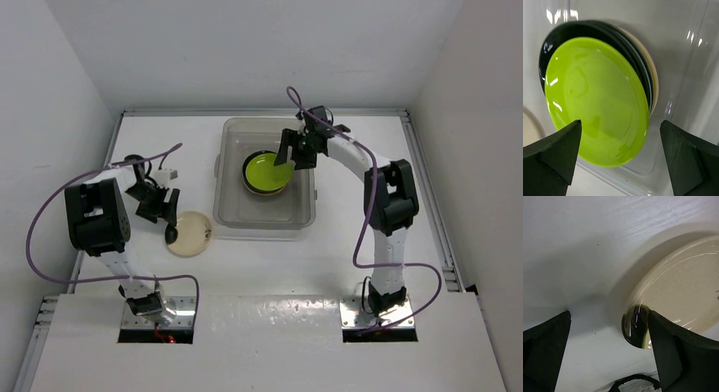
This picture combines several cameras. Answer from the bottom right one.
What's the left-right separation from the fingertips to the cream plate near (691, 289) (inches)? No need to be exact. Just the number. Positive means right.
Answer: +4
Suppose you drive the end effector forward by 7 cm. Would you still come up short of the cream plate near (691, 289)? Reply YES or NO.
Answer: NO
